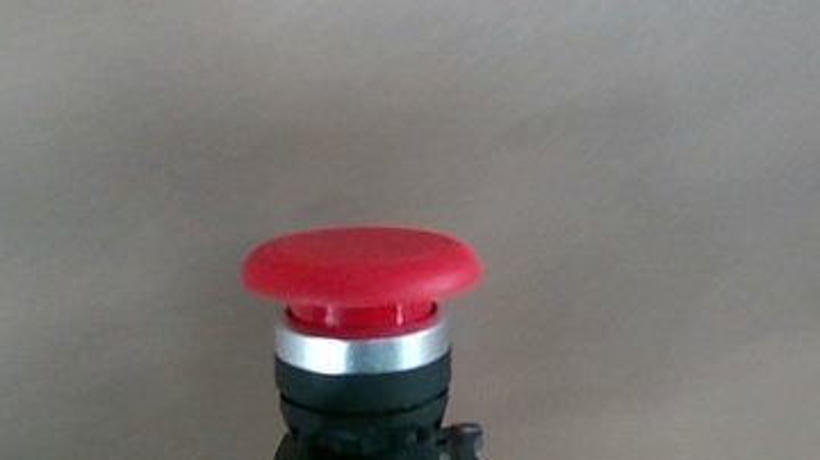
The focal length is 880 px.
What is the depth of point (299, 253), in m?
0.150
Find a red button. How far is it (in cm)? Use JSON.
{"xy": [351, 281], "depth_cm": 13.8}
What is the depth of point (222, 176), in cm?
21.7
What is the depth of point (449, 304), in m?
0.224
